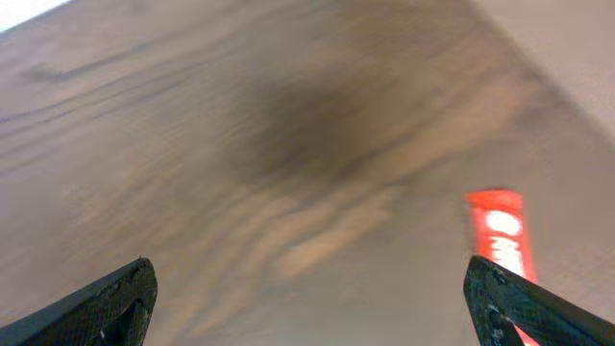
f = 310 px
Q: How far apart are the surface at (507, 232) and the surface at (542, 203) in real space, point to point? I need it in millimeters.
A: About 35 mm.
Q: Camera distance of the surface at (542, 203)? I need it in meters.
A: Close to 0.228 m.
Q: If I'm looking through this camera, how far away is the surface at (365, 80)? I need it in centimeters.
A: About 26.8 cm from the camera.
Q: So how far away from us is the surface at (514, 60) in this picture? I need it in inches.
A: Its depth is about 10.4 in.
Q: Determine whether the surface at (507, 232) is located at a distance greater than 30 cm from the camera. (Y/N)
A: N
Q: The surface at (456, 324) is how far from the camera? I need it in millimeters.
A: Estimated at 208 mm.
